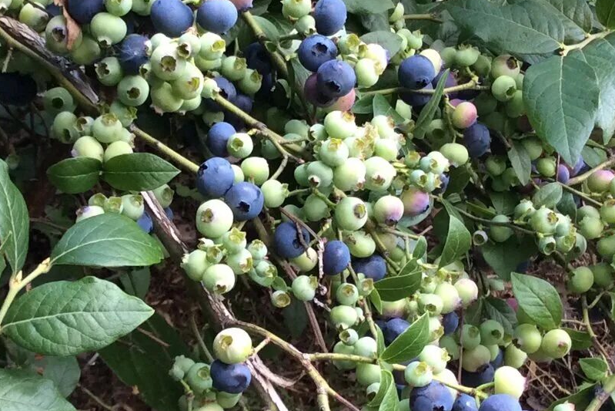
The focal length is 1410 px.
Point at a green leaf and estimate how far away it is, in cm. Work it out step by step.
Position in the image: (72, 317)
Endpoints: (3, 325), (150, 308)
Span in pixels = sqrt((150 - 3)^2 + (325 - 308)^2) = 148 px
Actual span: about 4.9 cm
Depth = focal length * actual span / span in pixels = 1410 * 4.9 / 148 = 46.7 cm
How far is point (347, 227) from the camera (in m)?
0.520
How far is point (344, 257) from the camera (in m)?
0.521
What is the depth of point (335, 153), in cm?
51.5
